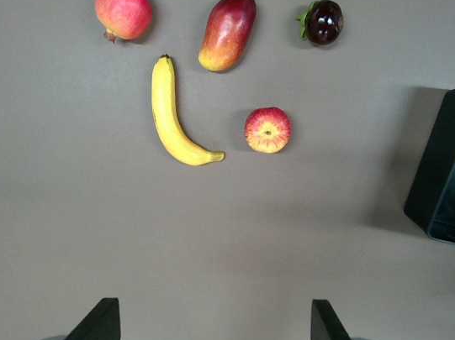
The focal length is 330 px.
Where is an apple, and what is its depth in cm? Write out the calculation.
Pixel: (267, 127)
Edges: (245, 129), (290, 129)
Apparent size = 290 - 245 = 45 px
Real size ~ 7.1 cm
Distance = focal length * real size / apparent size = 330 * 7.1 / 45 = 52.1 cm
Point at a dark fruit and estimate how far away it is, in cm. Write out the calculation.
Pixel: (321, 21)
Edges: (302, 27), (342, 17)
Apparent size = sqrt((342 - 302)**2 + (27 - 17)**2) = 41 px
Real size ~ 5.8 cm
Distance = focal length * real size / apparent size = 330 * 5.8 / 41 = 46.7 cm
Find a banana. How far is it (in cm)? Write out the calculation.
Pixel: (177, 143)
Edges: (152, 75), (202, 164)
Apparent size = sqrt((202 - 152)**2 + (164 - 75)**2) = 102 px
Real size ~ 16.3 cm
Distance = focal length * real size / apparent size = 330 * 16.3 / 102 = 52.7 cm
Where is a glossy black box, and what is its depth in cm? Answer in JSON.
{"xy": [454, 200], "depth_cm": 58.3}
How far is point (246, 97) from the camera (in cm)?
55.5
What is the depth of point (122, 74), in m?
0.55
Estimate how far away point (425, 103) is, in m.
0.55
